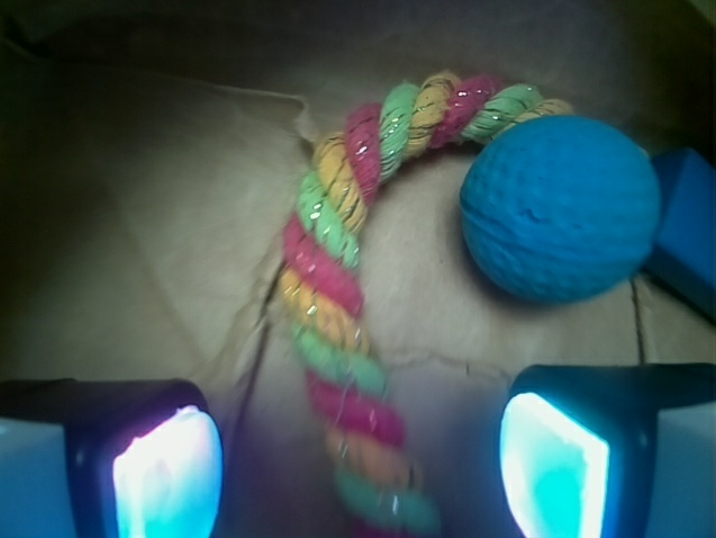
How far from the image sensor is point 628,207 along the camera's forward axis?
67mm

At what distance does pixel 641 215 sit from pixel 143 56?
0.128 metres

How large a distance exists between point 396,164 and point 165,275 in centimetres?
6.5

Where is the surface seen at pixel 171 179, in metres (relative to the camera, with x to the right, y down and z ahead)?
(-0.050, -0.024, 0.095)

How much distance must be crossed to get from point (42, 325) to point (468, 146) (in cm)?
12.3

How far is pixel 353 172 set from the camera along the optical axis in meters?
0.087

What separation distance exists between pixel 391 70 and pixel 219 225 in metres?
0.062

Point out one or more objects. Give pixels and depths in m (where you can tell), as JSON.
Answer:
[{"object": "teal ball", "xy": [559, 208], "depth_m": 0.068}, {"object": "multicolored rope", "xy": [337, 303]}]

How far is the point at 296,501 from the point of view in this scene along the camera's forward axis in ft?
0.281

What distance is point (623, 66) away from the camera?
9.3 centimetres

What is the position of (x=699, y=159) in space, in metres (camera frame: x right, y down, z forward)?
(0.086, -0.028, 0.087)

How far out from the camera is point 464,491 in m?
0.089

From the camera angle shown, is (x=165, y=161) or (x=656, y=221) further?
(x=165, y=161)

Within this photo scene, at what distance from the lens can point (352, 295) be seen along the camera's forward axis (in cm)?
8.1

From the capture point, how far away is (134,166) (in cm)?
9.6

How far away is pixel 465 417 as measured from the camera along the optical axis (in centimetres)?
9.1

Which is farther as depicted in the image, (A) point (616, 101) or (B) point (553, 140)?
(A) point (616, 101)

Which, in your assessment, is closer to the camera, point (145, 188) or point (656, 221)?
point (656, 221)
